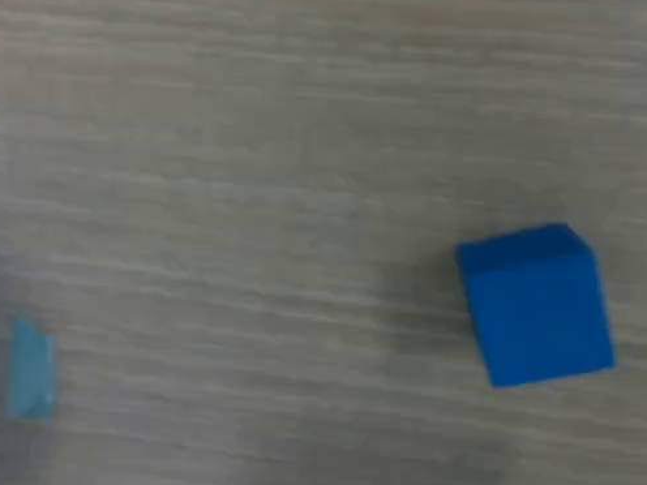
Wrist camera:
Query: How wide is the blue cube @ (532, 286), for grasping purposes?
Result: 1.0 inches
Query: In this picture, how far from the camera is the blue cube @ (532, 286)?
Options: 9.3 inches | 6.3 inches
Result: 6.3 inches
